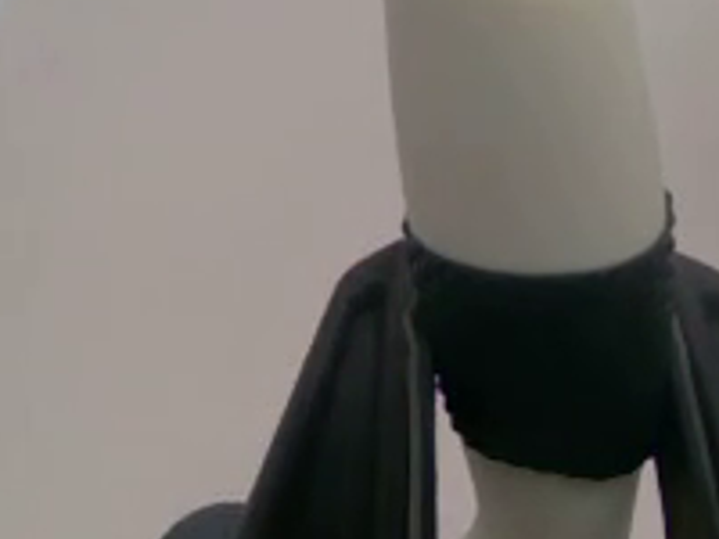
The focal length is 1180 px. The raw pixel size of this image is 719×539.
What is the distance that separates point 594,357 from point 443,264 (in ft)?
0.05

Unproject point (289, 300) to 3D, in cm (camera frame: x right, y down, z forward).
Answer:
(-2.8, 1.3, 48.6)

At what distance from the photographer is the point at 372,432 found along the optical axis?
0.09 m

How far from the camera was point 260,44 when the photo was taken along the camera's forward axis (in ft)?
1.96

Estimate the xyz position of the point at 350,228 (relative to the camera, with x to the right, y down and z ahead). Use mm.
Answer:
(-3, -17, 505)

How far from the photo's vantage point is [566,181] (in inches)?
3.28

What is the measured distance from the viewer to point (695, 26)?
0.55 m

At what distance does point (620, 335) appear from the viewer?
9.2cm

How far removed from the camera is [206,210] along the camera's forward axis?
53.0 centimetres

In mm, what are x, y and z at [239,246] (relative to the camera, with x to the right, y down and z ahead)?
(-51, -10, 512)

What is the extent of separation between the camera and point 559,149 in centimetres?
8.2

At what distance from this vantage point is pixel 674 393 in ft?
0.30

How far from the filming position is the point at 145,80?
596mm
